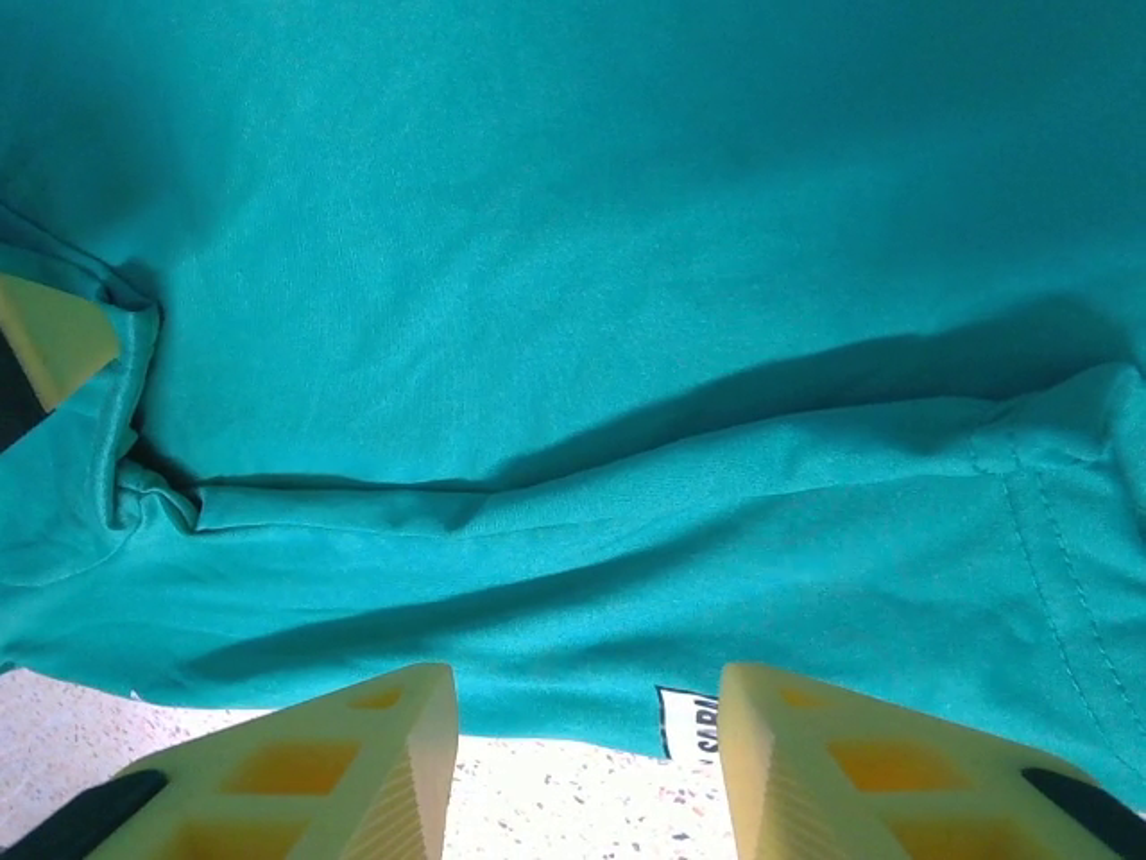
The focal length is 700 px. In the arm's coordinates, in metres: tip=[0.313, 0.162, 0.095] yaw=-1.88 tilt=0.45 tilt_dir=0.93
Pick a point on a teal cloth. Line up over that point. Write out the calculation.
Teal cloth: at (595, 350)
Spot straight below the gripper: (723, 495)
Error right in the picture ≈ -0.035 m
Error up in the picture ≈ 0.030 m
Picture right, in the arm's axes = (cos(yaw), sin(yaw)) = (cos(-1.88), sin(-1.88)) = (-0.304, -0.953)
Picture up, in the arm's axes = (-sin(yaw), cos(yaw)) = (0.953, -0.304)
Move = error right · picture right + error up · picture up = -0.035 · (-0.304, -0.953) + 0.030 · (0.953, -0.304) = (0.039, 0.024) m
Goal = tip + move = (0.313, 0.162) + (0.039, 0.024) = (0.352, 0.186) m
Distance to move = √(0.039² + 0.024²) = 0.046 m
Lined up before the move (within 0.02 m)? 0.046 ≥ 0.02, so no
